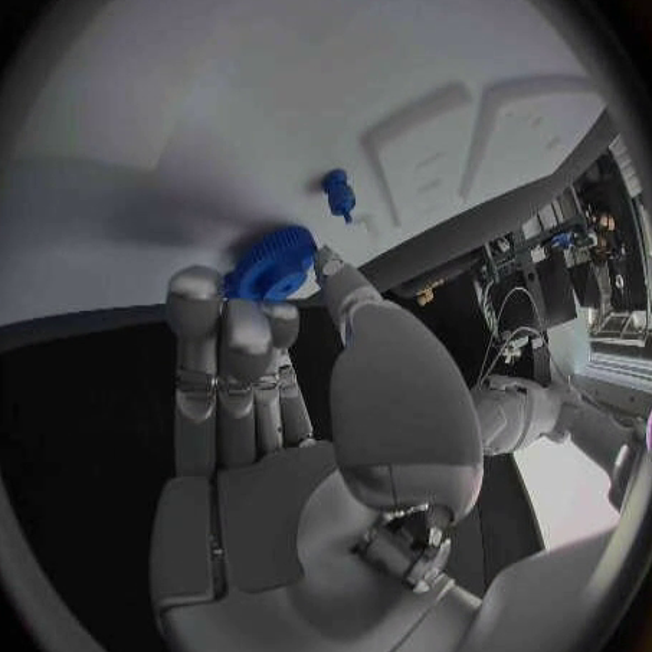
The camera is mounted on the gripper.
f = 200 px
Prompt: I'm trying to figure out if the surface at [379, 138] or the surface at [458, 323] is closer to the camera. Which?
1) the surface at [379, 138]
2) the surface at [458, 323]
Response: 1

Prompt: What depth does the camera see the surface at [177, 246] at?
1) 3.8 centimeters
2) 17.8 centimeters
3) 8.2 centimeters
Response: 3

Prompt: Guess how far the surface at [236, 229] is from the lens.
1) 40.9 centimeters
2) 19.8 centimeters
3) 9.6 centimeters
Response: 3

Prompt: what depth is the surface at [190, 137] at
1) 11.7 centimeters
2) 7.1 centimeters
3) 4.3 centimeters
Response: 3

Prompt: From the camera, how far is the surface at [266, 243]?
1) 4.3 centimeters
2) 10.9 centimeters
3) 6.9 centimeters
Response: 2

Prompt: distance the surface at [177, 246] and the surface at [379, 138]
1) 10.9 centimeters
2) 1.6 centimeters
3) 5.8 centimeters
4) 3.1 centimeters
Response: 1

